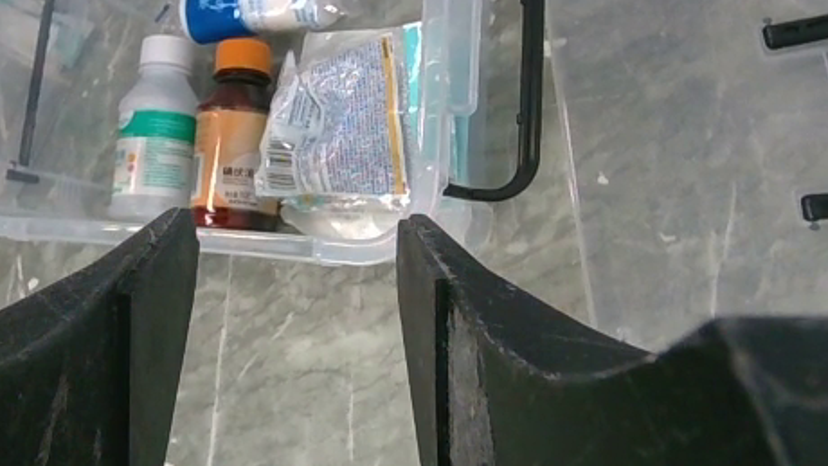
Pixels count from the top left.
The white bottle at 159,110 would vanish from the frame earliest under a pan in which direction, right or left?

right

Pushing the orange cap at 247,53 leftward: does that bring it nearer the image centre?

no

